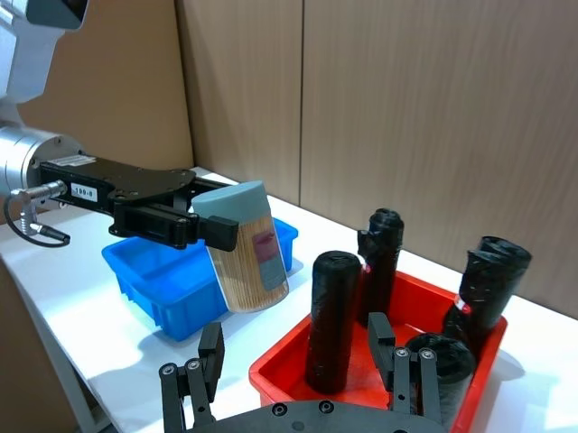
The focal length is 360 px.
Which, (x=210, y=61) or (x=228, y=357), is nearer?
(x=228, y=357)

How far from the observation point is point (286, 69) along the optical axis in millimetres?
683

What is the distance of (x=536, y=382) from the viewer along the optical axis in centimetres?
40.0

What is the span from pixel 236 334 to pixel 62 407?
0.747m

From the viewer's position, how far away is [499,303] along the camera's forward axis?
0.350m

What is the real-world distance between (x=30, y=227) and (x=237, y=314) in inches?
11.05

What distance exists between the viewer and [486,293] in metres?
0.350

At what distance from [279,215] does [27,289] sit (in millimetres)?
452

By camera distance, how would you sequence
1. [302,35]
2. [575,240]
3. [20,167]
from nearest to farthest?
[20,167], [575,240], [302,35]

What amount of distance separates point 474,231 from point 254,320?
0.359 metres

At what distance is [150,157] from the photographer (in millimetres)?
893

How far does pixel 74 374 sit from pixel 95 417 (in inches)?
7.16

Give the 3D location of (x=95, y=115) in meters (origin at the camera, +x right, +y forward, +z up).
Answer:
(-0.417, 0.766, 0.221)

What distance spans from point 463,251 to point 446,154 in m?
0.158

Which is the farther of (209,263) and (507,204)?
(209,263)

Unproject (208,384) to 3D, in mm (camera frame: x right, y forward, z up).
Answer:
(-30, 135, -64)

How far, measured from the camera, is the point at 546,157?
0.449 metres

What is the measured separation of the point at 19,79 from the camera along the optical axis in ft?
0.806

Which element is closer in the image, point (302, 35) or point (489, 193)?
point (489, 193)

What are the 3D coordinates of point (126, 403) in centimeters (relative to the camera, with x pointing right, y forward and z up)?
(-17.0, 37.4, -19.9)

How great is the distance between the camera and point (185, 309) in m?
0.428

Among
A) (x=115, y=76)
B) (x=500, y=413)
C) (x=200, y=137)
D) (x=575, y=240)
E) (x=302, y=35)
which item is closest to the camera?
(x=500, y=413)

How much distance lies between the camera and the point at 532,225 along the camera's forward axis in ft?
1.593
